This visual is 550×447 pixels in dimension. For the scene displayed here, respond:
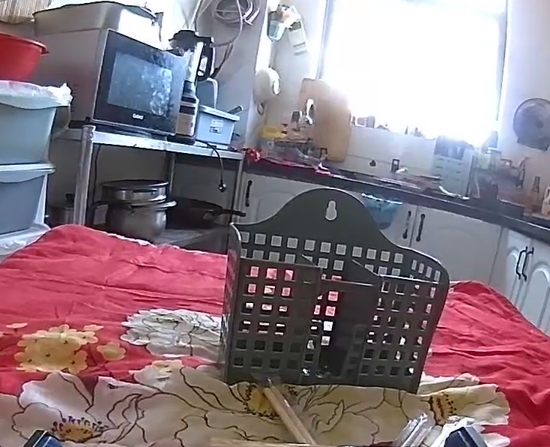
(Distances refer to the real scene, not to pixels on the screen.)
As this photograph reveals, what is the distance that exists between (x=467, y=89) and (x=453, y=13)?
51.4cm

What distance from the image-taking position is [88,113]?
1.099m

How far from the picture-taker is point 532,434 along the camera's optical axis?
0.313 metres

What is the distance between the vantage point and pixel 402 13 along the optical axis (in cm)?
259.1

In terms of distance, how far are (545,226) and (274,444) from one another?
5.296ft

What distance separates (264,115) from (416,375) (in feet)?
7.905

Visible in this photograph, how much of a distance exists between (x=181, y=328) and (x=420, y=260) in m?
0.229

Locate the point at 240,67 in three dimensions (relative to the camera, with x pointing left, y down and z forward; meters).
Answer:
(0.172, -0.857, 2.420)

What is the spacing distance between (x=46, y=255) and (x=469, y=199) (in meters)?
2.097

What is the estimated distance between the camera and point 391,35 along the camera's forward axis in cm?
261.1

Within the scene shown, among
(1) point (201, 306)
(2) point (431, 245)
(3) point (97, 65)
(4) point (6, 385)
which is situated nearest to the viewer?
(4) point (6, 385)

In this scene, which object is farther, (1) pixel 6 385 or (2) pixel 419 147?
(2) pixel 419 147

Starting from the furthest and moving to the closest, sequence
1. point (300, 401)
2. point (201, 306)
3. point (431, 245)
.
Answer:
point (431, 245) → point (201, 306) → point (300, 401)

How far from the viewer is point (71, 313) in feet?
1.348

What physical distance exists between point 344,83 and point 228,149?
3.181 ft

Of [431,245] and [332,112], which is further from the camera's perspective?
[332,112]

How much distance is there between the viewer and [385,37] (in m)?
2.619

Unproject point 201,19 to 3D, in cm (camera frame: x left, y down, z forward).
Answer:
(36.1, -109.1, 226.6)

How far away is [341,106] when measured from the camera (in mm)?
2575

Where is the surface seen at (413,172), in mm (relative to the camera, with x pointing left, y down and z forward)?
(-767, -301, 2507)

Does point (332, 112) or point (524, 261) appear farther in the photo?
point (332, 112)

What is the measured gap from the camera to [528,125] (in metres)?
2.313

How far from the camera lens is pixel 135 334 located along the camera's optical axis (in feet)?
1.300
